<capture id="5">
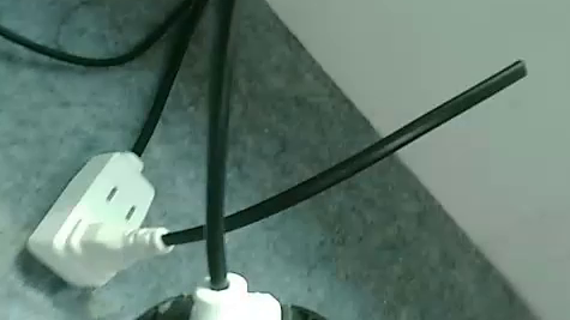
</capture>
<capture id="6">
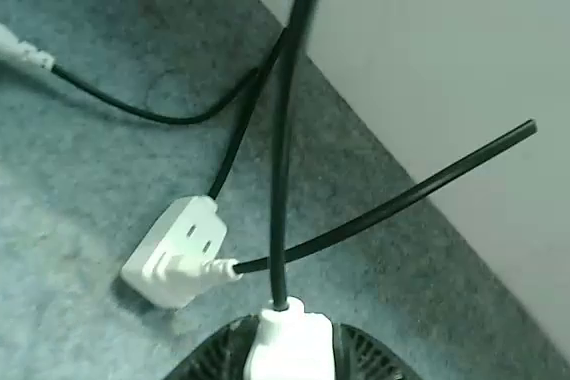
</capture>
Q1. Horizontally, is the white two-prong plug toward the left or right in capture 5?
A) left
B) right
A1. A) left

